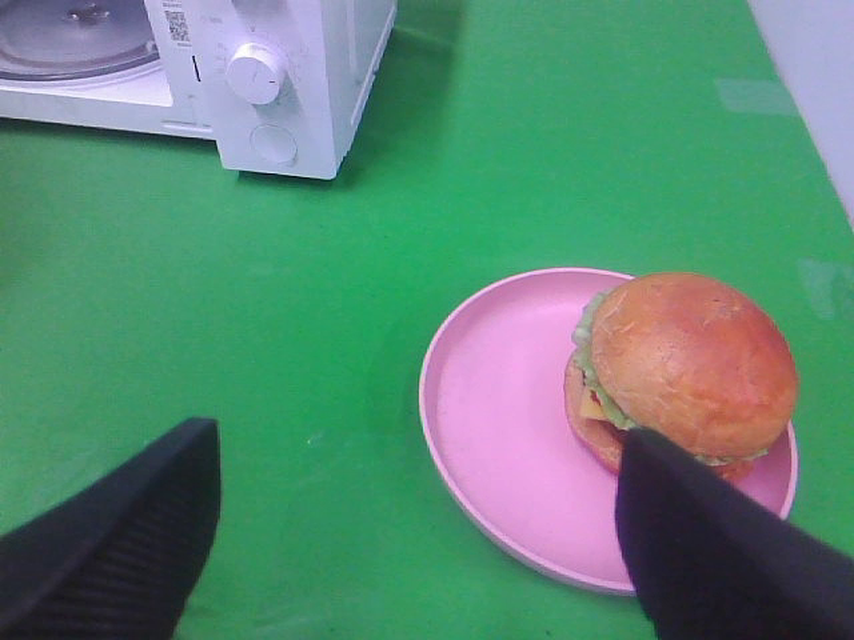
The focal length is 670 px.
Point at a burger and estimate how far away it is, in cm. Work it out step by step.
Pixel: (687, 352)
Edge pixels: (567, 367), (797, 383)
Apparent span = sqrt((797 - 567)^2 + (383 - 367)^2) = 231 px
Real span: about 11.2 cm
Distance from the camera = focal length * real span / apparent span = 670 * 11.2 / 231 = 32.5 cm
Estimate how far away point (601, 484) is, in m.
0.372
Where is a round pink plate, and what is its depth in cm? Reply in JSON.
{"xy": [494, 402], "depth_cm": 40.3}
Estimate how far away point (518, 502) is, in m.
0.363
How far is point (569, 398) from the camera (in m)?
0.374
